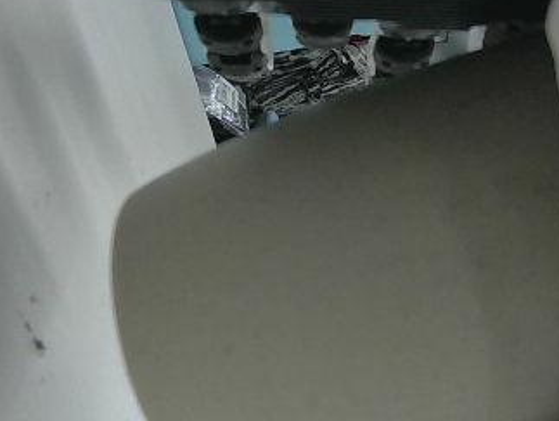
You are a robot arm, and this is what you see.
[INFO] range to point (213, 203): 0.12 metres.
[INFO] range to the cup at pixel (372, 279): 0.11 metres.
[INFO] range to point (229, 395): 0.12 metres.
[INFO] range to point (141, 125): 0.35 metres.
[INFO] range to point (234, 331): 0.12 metres.
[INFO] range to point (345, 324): 0.11 metres.
